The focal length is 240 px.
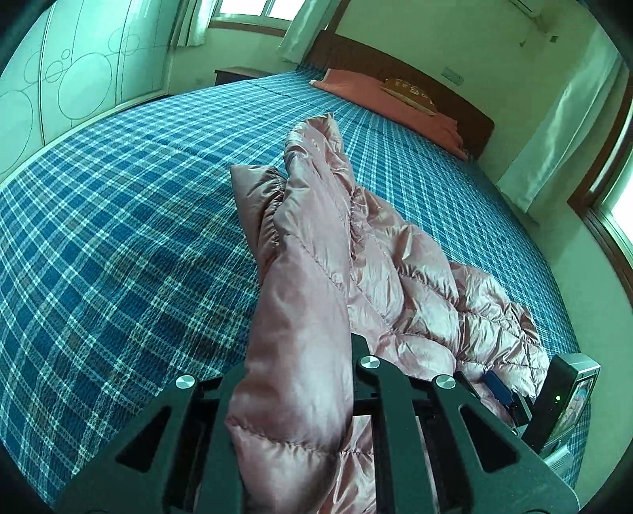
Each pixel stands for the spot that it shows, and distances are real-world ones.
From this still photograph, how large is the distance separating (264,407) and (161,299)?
17.2 cm

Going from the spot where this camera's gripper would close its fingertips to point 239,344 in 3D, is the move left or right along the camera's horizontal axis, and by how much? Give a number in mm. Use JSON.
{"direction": "left", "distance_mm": 61}

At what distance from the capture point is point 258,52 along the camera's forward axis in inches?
52.32

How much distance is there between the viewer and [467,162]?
4.058 ft

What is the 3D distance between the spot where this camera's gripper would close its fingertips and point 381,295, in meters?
0.091

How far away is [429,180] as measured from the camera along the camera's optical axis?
600 millimetres

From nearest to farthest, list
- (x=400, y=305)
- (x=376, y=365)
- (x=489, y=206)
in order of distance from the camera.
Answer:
(x=376, y=365), (x=400, y=305), (x=489, y=206)

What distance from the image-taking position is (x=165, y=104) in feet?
1.366

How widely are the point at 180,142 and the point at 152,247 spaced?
0.778ft

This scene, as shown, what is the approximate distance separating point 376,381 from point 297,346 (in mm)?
28

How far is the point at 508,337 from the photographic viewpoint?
26.5 cm

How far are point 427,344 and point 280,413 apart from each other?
0.193 m

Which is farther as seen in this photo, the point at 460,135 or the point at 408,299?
the point at 460,135

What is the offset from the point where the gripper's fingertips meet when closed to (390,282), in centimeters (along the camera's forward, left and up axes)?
(8.4, -6.7, 1.2)

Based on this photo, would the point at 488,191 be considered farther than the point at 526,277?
Yes

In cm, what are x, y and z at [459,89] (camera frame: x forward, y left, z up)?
(126.1, -106.1, 125.8)

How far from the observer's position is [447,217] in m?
0.502

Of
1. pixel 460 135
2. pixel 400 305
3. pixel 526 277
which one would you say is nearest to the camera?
pixel 400 305

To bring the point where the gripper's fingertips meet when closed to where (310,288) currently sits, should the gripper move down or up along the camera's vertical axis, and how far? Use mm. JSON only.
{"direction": "up", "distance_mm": 25}

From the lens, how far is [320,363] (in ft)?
0.202

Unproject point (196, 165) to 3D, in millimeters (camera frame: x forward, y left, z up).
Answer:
(302, 173, 134)

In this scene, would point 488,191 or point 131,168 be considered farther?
point 488,191

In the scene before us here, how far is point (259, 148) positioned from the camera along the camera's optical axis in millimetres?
389

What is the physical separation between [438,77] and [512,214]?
3.778 feet

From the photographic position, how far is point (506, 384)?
221 millimetres

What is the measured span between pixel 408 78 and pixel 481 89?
62.2 cm

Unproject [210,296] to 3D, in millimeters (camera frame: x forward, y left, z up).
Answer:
(195, 93, -33)
